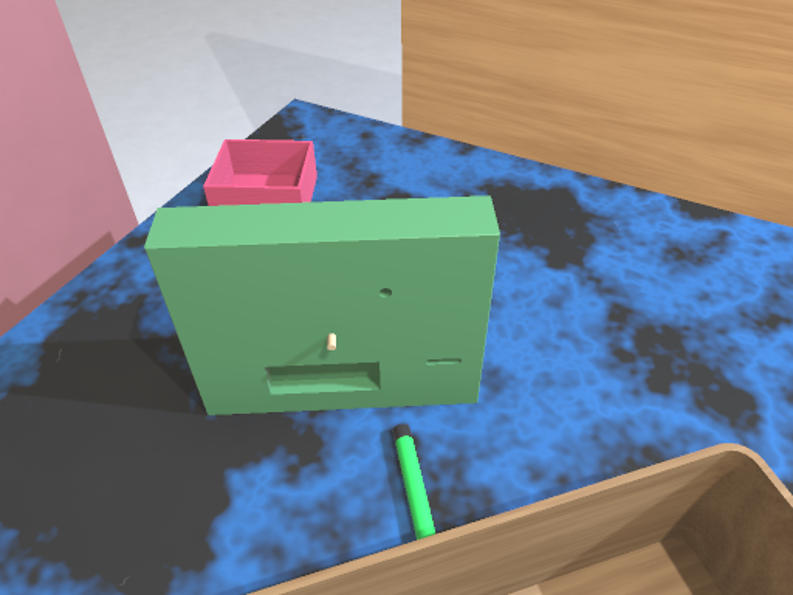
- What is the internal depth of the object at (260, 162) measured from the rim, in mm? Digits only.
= 30
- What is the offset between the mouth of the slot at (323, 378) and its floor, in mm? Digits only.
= 9
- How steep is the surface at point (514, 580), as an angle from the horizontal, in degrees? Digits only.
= 90
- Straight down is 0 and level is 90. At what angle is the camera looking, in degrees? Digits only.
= 45
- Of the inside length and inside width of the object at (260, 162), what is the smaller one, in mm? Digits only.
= 56
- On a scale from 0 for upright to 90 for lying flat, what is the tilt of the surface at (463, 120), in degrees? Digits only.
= 0
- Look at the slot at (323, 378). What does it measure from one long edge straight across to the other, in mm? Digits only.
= 23
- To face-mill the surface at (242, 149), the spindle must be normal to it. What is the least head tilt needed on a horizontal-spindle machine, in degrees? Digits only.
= 1
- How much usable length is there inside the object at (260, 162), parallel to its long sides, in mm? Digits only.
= 63
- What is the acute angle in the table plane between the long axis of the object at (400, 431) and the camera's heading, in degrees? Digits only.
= 10
